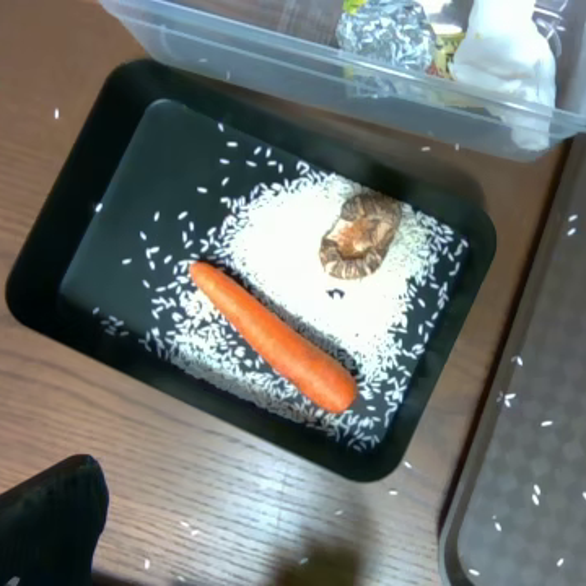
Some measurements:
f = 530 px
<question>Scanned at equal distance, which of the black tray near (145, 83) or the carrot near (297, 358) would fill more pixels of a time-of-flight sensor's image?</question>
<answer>the black tray</answer>
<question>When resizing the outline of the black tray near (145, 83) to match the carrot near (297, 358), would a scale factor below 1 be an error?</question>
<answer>no</answer>
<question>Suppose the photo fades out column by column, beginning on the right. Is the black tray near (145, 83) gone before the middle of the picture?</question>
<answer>no</answer>
